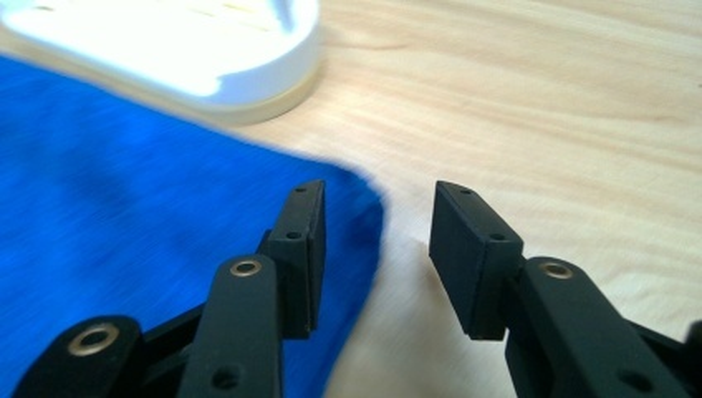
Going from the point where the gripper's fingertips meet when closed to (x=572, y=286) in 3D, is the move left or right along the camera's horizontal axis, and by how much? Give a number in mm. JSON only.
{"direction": "right", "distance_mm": 30}

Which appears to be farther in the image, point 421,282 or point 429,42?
point 429,42

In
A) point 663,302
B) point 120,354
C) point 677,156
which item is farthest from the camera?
point 677,156

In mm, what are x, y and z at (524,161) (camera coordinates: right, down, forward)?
(65, -14, 134)

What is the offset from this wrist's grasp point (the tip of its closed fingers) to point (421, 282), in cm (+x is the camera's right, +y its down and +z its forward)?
(1.4, 2.0, 0.3)

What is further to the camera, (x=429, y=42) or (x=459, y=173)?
(x=429, y=42)

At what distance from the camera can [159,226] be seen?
133mm

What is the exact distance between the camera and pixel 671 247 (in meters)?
0.115

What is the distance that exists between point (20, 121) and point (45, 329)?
0.116 meters

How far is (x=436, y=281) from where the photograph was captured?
0.116 m

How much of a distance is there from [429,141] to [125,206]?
121 mm

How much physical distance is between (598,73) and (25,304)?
0.236 meters

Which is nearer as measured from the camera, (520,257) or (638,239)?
(520,257)

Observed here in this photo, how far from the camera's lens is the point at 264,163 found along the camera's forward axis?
14.1 cm

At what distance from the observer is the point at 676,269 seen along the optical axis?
111mm

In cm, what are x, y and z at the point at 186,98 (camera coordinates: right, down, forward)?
(-6.9, -4.2, 15.1)

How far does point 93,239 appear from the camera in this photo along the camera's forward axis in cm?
13.2

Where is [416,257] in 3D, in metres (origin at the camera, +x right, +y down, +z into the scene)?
(0.022, 0.020, 0.120)

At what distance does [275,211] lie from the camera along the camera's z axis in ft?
0.395

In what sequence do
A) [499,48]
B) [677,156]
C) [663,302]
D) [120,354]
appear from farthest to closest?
[499,48] → [677,156] → [663,302] → [120,354]

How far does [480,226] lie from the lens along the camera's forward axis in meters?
0.075

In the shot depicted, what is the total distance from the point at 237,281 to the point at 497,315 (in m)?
0.053

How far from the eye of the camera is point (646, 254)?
11.4 cm

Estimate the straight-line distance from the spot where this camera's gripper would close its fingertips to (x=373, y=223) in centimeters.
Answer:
1.2

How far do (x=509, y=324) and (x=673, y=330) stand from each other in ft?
0.235

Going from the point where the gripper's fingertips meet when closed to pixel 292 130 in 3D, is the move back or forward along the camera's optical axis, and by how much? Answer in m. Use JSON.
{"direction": "forward", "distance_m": 0.036}

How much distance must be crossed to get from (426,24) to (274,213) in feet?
0.405
